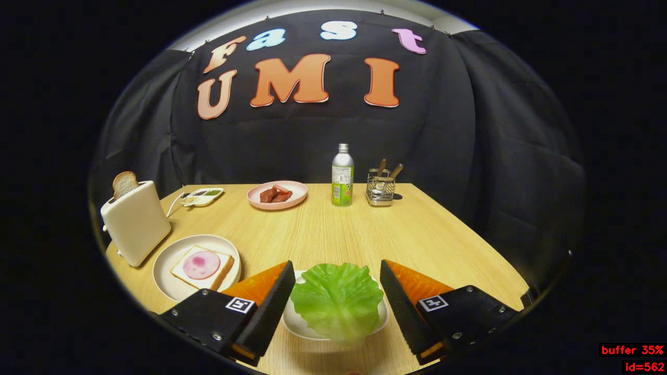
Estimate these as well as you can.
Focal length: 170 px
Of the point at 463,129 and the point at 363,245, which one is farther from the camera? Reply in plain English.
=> Comparing the point at 463,129 and the point at 363,245, the more distant object is the point at 463,129.
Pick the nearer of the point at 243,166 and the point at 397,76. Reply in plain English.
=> Looking at the point at 243,166 and the point at 397,76, the camera sits closer to the point at 397,76.
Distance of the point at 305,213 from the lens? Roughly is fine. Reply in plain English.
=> The point at 305,213 lies at roughly 0.48 m from the camera.
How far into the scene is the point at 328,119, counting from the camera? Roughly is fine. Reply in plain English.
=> Seen from the camera, the point at 328,119 lies at a depth of 0.68 m.
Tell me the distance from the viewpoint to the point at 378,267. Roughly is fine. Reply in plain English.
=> The range from the camera to the point at 378,267 is 0.27 m.
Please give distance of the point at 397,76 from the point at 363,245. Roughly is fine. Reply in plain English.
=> The estimated distance from the point at 363,245 to the point at 397,76 is 0.79 m.
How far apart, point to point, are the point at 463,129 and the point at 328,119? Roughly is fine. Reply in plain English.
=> As the crow flies, the point at 463,129 to the point at 328,119 is 0.64 m.
